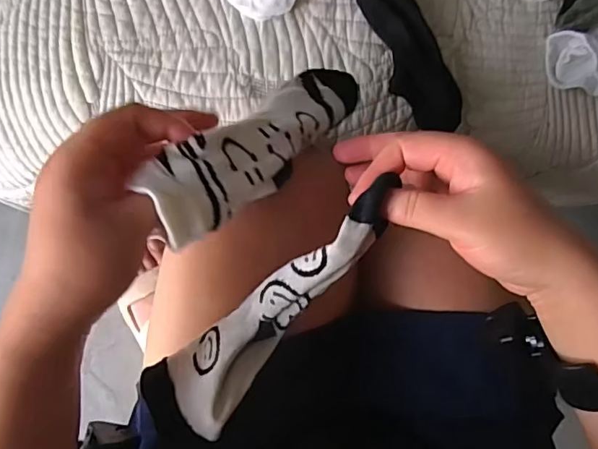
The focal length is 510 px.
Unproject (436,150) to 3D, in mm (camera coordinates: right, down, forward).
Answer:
(82, -44, 305)

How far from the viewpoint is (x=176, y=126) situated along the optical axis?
1.029 feet

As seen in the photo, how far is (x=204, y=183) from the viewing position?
0.310m

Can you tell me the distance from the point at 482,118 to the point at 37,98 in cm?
38.5

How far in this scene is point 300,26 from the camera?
45.8 centimetres

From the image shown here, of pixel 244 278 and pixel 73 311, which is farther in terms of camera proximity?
pixel 244 278

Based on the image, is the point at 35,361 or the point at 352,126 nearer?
the point at 35,361

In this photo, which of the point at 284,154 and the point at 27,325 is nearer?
the point at 27,325

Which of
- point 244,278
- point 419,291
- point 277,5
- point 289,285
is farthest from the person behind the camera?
point 277,5

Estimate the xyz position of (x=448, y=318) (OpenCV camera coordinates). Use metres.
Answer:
(0.120, 0.075, 0.394)

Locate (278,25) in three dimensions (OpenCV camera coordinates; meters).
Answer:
(-0.016, -0.167, 0.457)

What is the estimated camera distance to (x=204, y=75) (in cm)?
45.1

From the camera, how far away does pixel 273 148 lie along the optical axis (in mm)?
340

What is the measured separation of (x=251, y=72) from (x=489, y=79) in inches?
8.39

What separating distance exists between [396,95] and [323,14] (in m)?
0.092

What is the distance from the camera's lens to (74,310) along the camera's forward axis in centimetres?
27.8

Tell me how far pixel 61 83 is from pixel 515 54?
0.395 meters

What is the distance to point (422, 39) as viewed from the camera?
440 mm

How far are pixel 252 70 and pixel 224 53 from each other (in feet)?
0.087

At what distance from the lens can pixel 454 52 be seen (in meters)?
0.464

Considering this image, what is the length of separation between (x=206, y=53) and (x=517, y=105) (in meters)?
0.281

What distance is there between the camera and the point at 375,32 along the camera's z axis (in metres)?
0.457

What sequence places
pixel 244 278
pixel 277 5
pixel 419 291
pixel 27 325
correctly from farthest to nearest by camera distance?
pixel 277 5 → pixel 419 291 → pixel 244 278 → pixel 27 325
